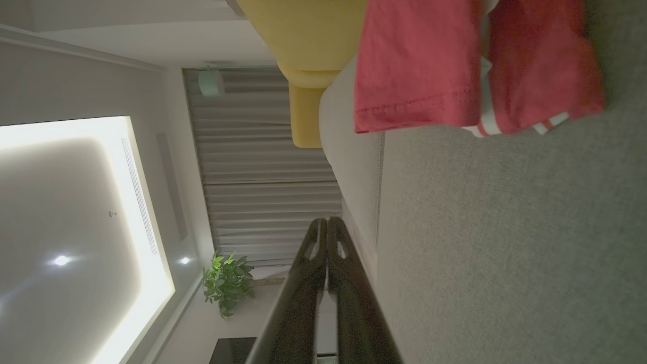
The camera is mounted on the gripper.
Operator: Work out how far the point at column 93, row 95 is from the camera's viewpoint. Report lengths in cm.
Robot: 236.6 cm or so.
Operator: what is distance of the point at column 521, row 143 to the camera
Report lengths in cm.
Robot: Maybe 14.1 cm.
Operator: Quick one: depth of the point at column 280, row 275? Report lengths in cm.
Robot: Roughly 397.6 cm.
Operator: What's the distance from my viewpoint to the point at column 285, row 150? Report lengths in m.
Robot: That's 3.863 m.
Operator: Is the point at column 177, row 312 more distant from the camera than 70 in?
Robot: Yes
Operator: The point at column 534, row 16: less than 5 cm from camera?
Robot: No
